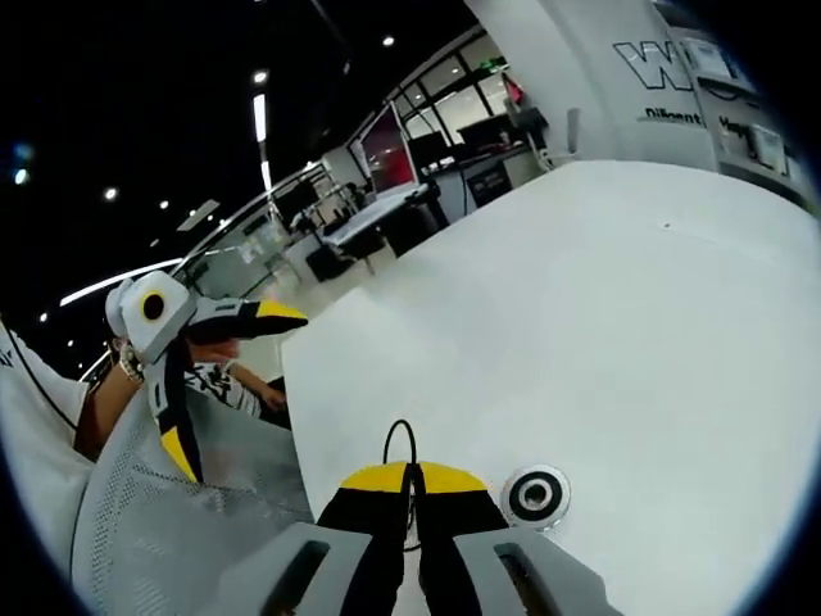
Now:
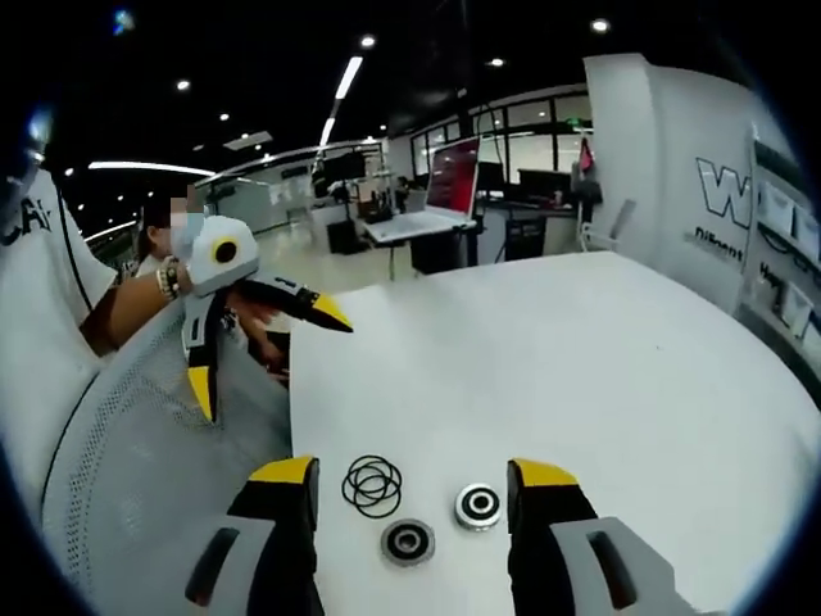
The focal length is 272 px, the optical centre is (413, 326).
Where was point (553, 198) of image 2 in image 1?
[501, 141]
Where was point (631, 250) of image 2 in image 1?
[595, 155]
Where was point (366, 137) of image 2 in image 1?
[305, 165]
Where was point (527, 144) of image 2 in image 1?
[455, 104]
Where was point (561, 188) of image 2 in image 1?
[504, 128]
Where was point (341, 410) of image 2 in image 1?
[346, 431]
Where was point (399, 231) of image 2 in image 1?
[356, 227]
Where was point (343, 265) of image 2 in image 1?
[331, 287]
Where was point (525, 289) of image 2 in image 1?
[504, 226]
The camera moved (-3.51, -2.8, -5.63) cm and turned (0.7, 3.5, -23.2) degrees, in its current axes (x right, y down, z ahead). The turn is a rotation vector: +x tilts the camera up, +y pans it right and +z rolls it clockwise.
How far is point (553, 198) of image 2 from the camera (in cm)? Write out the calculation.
Same point in image 1: (501, 141)
Lens distortion: too large to triangulate
Depth by eye ~ 196.7 cm
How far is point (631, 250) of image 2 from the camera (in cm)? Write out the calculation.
Same point in image 1: (595, 155)
Lens distortion: too large to triangulate
Depth by eye ~ 133.7 cm
